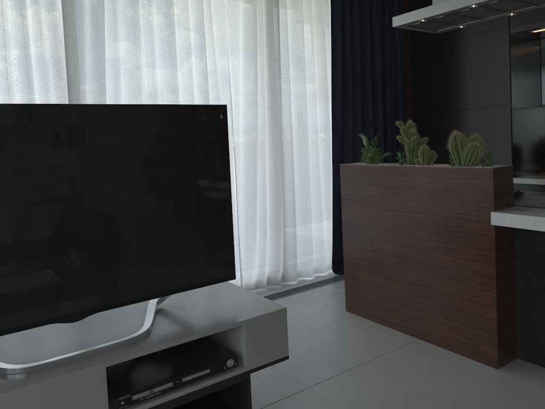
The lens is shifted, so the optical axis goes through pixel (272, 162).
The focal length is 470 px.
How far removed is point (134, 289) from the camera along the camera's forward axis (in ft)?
5.45

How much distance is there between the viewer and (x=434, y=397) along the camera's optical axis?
203 cm

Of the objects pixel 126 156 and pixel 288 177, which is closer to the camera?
pixel 126 156

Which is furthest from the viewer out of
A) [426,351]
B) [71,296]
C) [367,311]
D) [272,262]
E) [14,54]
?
[272,262]

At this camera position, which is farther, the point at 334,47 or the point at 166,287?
the point at 334,47

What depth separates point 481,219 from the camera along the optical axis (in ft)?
7.41

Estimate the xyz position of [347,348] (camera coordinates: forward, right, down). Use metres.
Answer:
(2.54, 0.40, 1.00)

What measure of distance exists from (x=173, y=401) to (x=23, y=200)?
0.80m

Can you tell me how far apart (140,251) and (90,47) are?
1.69m

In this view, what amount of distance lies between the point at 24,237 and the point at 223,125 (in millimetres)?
798

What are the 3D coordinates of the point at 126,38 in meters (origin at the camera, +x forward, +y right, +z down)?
(2.98, -0.92, -0.79)

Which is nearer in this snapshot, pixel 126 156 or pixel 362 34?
pixel 126 156

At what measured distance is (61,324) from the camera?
172 centimetres

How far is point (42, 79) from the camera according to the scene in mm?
2704

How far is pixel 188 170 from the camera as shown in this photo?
177 cm

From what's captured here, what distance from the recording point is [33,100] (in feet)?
8.71

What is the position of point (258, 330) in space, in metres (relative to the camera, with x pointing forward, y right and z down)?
(1.72, -0.05, 0.62)

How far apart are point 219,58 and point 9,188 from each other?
2.13 m

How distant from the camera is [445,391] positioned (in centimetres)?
208

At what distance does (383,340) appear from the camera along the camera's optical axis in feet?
8.60

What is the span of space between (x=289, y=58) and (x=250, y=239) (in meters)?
1.46

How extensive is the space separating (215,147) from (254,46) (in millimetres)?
1789

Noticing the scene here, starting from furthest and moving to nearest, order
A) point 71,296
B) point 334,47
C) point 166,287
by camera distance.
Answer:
point 334,47 > point 166,287 > point 71,296
